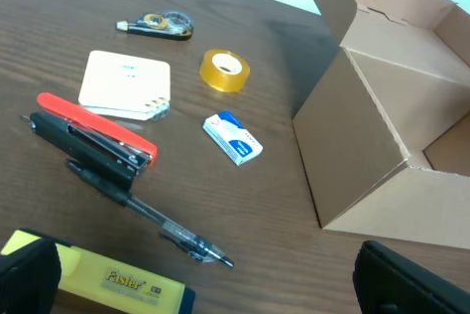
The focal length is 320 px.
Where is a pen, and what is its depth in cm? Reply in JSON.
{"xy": [189, 241], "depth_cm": 22.7}
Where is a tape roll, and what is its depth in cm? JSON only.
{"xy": [225, 70], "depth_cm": 36.2}
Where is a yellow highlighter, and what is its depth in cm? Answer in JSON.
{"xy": [99, 278], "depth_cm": 18.9}
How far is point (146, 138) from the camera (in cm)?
28.6
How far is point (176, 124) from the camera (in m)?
0.31
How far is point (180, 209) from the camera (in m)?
0.25
